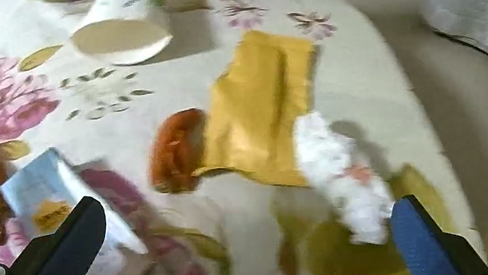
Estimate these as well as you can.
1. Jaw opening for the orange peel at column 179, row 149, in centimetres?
3 cm
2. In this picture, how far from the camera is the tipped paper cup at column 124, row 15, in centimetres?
26 cm
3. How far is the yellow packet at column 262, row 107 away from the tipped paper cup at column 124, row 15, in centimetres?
13 cm
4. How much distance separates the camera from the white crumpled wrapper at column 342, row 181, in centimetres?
19 cm
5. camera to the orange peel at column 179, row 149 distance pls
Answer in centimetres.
22 cm
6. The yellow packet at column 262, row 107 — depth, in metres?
0.25 m
